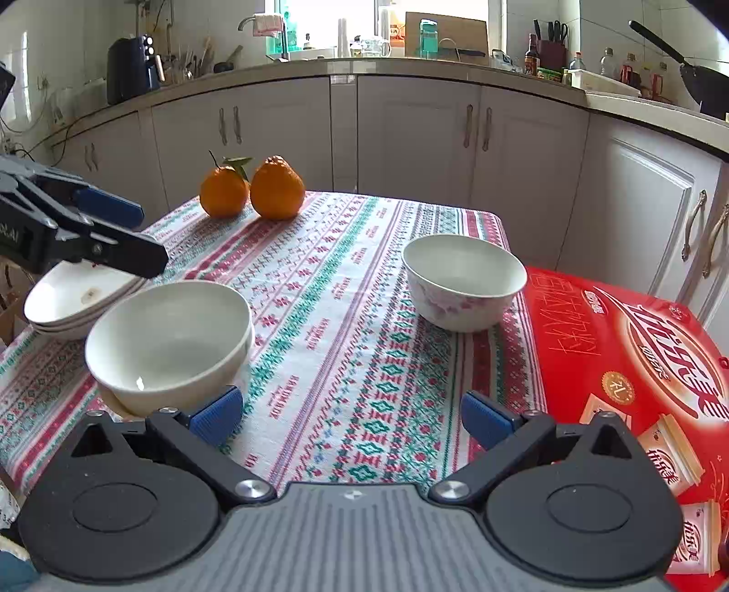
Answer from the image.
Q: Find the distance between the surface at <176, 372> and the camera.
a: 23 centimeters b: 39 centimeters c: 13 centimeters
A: a
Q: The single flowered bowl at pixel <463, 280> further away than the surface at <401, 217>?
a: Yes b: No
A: b
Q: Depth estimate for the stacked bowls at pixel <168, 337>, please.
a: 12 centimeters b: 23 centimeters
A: b
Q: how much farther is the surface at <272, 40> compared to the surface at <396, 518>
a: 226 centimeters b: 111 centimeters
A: b
